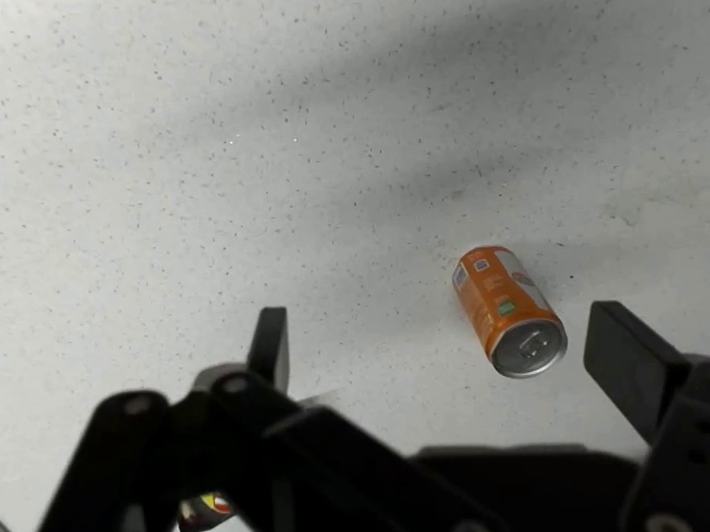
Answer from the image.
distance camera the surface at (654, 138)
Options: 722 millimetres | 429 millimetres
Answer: 429 millimetres
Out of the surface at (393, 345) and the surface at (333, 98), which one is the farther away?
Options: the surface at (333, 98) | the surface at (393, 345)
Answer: the surface at (393, 345)
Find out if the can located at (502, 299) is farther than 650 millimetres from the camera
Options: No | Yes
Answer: No
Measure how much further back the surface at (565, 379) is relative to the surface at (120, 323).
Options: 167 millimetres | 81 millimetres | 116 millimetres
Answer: 81 millimetres
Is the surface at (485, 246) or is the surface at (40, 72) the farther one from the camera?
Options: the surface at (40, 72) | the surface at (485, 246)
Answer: the surface at (485, 246)
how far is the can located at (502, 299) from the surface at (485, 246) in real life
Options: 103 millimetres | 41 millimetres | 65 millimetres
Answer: 65 millimetres
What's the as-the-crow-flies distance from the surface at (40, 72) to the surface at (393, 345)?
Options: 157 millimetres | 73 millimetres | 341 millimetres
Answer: 341 millimetres
